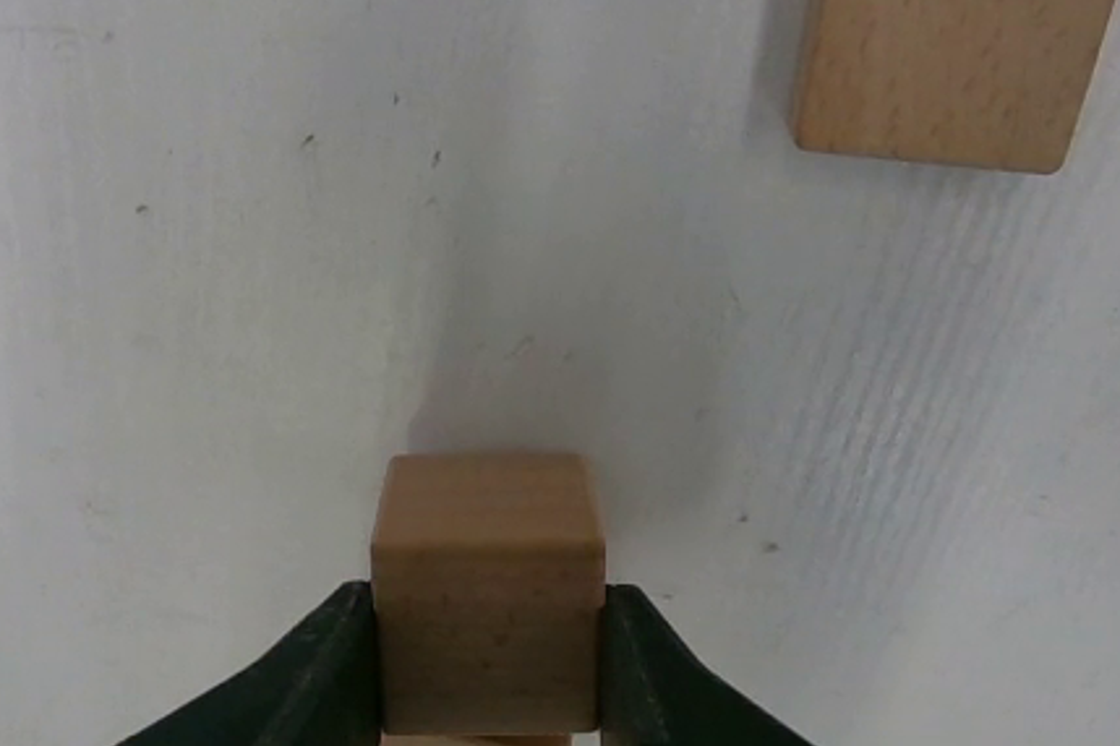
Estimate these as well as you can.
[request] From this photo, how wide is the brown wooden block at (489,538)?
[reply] About 30 mm.
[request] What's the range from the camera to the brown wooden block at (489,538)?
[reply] About 131 mm.
